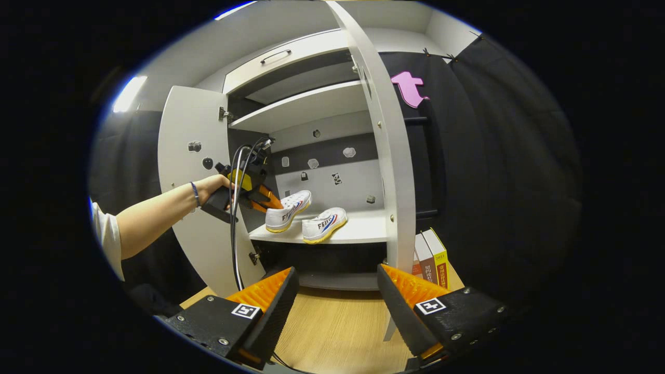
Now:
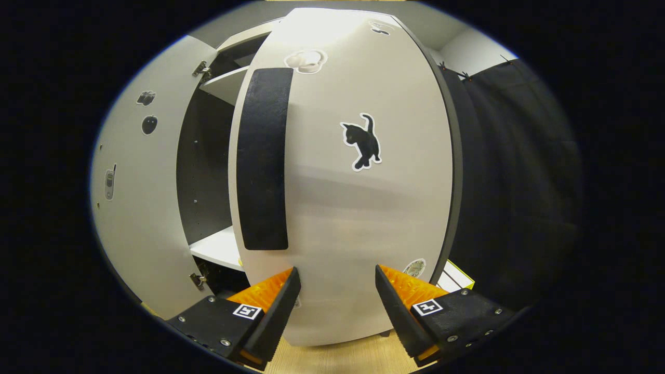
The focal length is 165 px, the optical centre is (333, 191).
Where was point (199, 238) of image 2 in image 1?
[253, 230]
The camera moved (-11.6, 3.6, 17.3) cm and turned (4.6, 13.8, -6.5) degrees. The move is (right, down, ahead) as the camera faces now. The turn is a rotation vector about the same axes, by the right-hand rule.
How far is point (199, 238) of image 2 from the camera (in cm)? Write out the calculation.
Same point in image 1: (253, 230)
Lens distortion: too large to triangulate
Depth by eye ~ 31.4 cm
